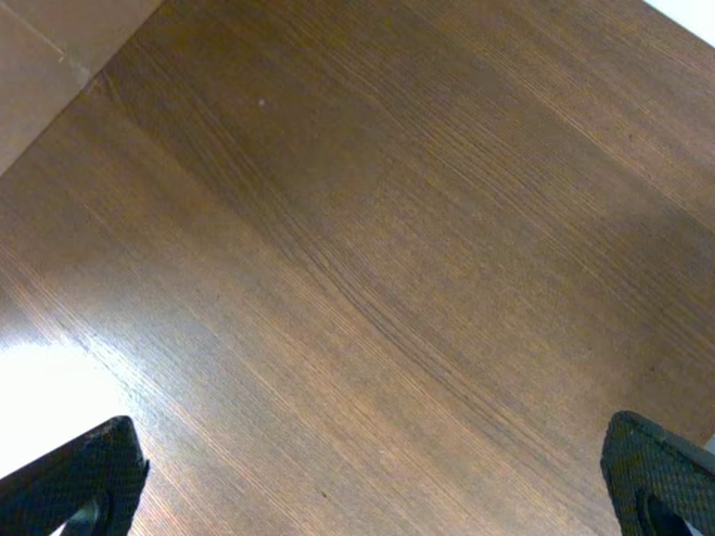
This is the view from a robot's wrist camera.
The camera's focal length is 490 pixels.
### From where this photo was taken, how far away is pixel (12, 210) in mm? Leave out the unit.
521

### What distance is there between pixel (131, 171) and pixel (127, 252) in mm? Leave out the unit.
85

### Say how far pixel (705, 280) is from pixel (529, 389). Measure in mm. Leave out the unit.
187

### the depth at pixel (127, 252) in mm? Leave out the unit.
497

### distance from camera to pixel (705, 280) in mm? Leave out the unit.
418

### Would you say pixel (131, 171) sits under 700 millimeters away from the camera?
Yes

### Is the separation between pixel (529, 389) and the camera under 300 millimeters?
No

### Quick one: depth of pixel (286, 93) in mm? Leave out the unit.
500

